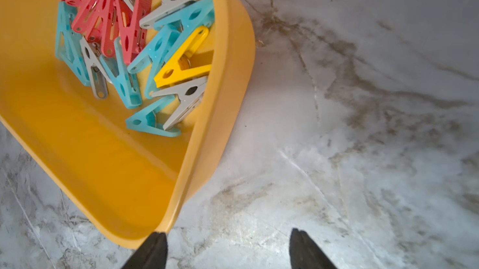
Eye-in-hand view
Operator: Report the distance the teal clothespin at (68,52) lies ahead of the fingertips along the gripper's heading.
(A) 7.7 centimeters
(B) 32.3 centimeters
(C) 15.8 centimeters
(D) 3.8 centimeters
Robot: (C) 15.8 centimeters
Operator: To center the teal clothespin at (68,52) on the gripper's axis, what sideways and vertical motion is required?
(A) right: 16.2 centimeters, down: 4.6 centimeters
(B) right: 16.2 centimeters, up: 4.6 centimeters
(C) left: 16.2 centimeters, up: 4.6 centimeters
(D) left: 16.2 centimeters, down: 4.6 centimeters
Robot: (C) left: 16.2 centimeters, up: 4.6 centimeters
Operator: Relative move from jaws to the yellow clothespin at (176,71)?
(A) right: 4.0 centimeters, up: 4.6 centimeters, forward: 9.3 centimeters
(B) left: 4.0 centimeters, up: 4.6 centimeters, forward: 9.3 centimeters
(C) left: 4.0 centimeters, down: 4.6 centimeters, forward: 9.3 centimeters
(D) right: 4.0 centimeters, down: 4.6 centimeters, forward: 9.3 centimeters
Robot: (B) left: 4.0 centimeters, up: 4.6 centimeters, forward: 9.3 centimeters
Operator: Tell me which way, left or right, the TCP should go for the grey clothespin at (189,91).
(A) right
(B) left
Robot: (B) left
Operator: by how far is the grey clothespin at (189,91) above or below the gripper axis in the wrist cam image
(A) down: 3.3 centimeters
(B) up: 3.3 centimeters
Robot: (B) up: 3.3 centimeters
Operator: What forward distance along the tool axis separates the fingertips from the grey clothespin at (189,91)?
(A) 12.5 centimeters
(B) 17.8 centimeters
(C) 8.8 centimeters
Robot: (C) 8.8 centimeters
